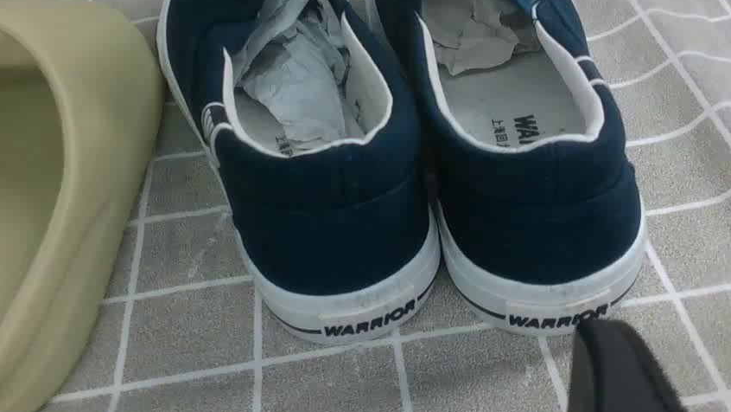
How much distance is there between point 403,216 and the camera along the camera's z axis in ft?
0.823

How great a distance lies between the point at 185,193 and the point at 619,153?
0.606 ft

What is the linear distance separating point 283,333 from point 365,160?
0.081 m

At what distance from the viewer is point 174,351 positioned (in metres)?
0.279

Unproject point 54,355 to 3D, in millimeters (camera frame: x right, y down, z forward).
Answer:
(-105, 50, 265)

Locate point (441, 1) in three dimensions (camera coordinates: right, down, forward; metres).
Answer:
(0.031, -0.085, 0.322)

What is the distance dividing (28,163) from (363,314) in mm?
172

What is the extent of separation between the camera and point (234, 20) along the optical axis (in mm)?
303

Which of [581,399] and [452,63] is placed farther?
[452,63]

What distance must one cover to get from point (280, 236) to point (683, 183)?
0.544 ft

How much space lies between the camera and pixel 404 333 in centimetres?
27.2

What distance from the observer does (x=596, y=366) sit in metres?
0.102

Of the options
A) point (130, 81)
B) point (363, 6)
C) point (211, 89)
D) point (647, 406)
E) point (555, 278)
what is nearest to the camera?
point (647, 406)

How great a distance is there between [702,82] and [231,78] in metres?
0.205

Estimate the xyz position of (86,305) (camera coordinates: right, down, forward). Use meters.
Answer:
(-0.100, 0.036, 0.282)

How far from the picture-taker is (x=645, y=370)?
10.0cm

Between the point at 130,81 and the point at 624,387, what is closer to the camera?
the point at 624,387

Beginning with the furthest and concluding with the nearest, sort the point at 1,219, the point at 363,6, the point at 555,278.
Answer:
the point at 363,6, the point at 1,219, the point at 555,278

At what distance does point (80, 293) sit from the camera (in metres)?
0.280

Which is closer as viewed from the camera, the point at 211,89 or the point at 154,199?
the point at 211,89

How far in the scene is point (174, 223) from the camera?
1.067ft

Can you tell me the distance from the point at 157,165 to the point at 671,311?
0.222 meters

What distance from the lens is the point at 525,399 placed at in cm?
24.9
